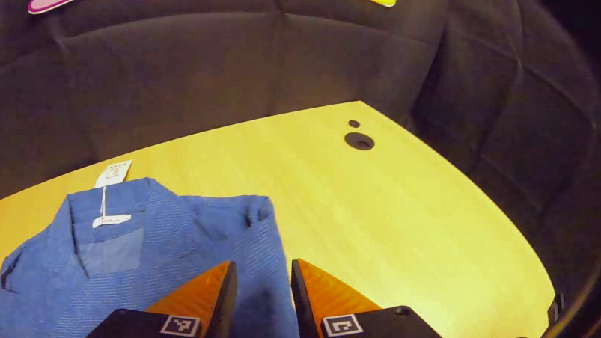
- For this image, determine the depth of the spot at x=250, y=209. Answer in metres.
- 0.247 m
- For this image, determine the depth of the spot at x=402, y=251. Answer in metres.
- 0.238 m
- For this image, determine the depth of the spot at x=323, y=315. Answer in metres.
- 0.081 m
